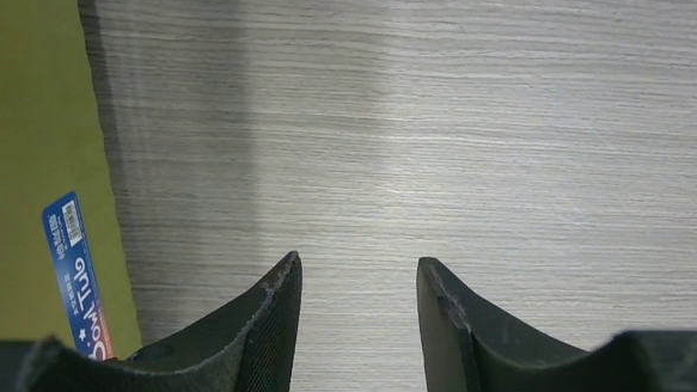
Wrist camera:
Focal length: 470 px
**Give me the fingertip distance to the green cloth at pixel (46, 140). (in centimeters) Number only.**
13.6

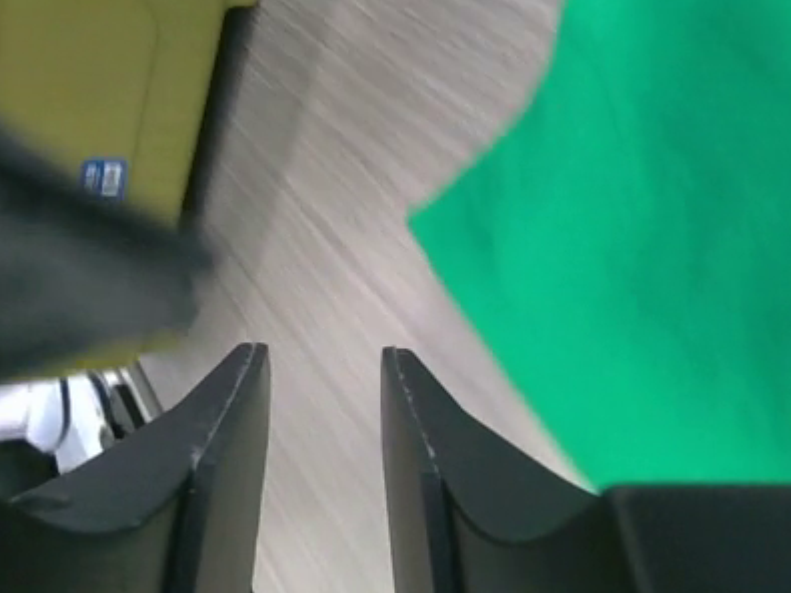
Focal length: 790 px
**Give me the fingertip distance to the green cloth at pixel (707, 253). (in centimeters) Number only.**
12.5

